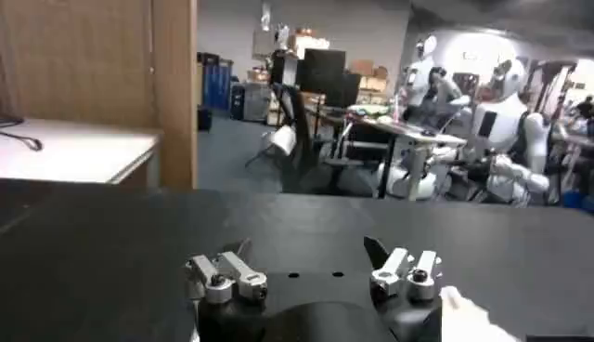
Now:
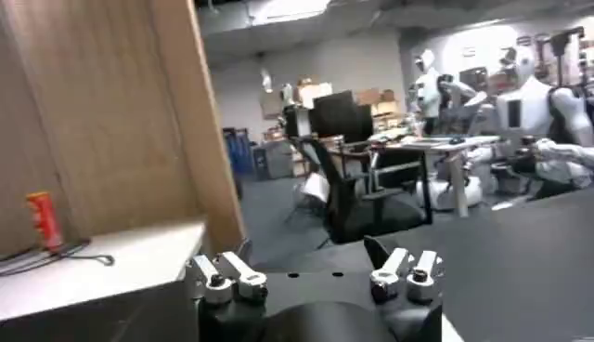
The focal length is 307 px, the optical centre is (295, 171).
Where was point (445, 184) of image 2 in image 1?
[405, 172]
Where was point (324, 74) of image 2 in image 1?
[326, 30]
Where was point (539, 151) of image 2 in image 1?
[495, 164]
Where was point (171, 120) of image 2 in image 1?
[146, 18]
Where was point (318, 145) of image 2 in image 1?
[297, 98]
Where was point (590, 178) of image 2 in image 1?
[526, 202]
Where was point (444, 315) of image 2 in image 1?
hidden
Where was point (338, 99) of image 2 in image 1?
[330, 58]
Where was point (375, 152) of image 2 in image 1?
[350, 122]
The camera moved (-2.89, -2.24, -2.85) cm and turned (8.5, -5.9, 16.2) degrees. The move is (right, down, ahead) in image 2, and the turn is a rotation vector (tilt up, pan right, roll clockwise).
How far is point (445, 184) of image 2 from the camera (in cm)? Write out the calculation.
Same point in image 1: (405, 172)
Lens distortion: small
With the camera's turn undone = (405, 172) rotated by (-8.5, 5.9, -16.2) degrees = (445, 181)
Disparity in y = 181 − 184 = -3 px, too small to triangulate
Depth ≈ 291.9 cm
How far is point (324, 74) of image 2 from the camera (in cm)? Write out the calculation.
Same point in image 1: (326, 30)
Lens distortion: small
With the camera's turn undone = (326, 30) rotated by (-8.5, 5.9, -16.2) degrees = (323, 73)
Disparity in x = 323 − 324 = -1 px, too small to triangulate
Depth ≈ 603.3 cm
